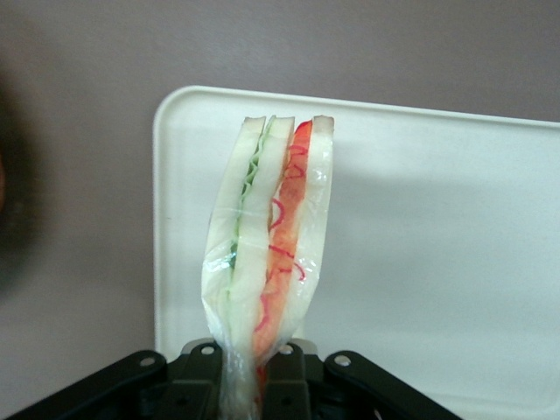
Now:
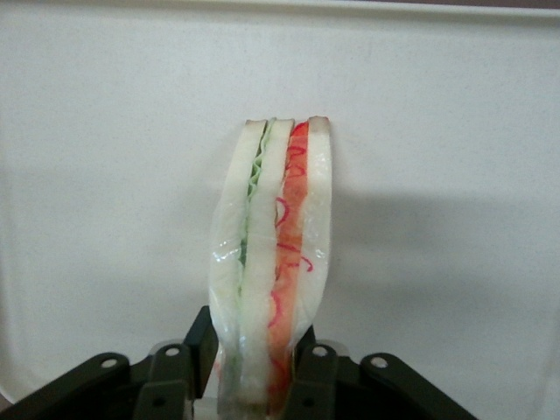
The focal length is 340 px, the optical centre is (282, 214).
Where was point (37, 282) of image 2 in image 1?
[195, 292]
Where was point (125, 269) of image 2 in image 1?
hidden
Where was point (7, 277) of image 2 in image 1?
[172, 288]
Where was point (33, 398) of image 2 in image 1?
on the gripper
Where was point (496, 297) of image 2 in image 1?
[538, 313]
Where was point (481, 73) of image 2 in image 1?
[545, 161]
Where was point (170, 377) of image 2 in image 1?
on the gripper
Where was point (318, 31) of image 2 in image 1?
[433, 126]
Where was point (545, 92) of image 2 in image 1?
out of view
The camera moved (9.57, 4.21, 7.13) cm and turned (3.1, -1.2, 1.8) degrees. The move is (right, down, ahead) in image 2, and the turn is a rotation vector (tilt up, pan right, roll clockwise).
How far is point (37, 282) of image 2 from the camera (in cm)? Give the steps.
Same point in image 1: (195, 292)
Lens distortion: small
With the camera's turn undone = (195, 292) rotated by (-3.1, 1.2, -1.8) degrees = (204, 314)
Parallax in x = 204 − 37 = 167 px
Pixels from centre = 204 − 282 = -78 px
Depth = (focal length × move right − pixels from centre × move ahead) / parallax = (340 × 9.57 − (-78) × 7.13) / 167 = (3253.8 − (-556.14)) / 167 = 3809.94 / 167 = 22.8 cm
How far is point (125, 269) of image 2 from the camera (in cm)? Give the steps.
Same point in image 1: hidden, so can't triangulate
Depth by eye ≈ 21.9 cm
